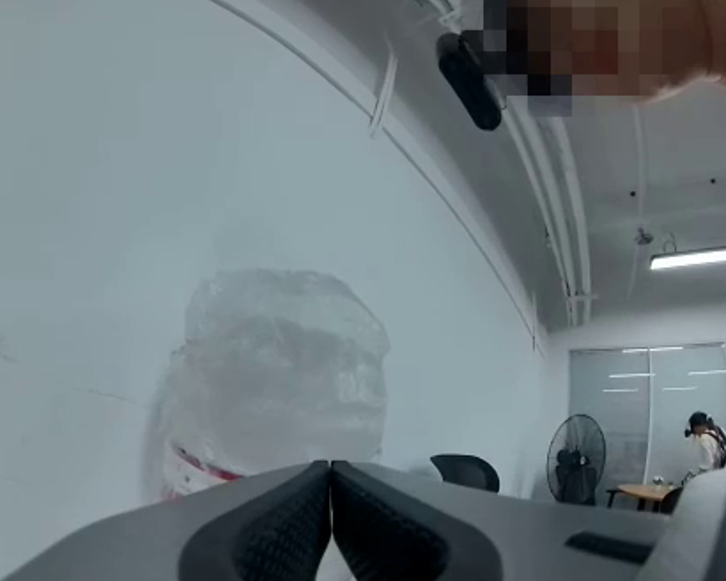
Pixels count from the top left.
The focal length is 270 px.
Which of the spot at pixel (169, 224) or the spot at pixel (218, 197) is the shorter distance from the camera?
The spot at pixel (169, 224).
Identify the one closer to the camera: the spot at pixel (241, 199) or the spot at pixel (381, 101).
The spot at pixel (241, 199).
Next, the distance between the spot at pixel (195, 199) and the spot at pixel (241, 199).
8.8 cm.
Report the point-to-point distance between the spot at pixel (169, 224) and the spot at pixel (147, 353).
20.6 cm.
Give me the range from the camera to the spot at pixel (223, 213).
43.3 cm.
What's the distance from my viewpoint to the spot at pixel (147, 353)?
29.7 cm.
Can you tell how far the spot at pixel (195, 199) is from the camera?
39.9 cm.
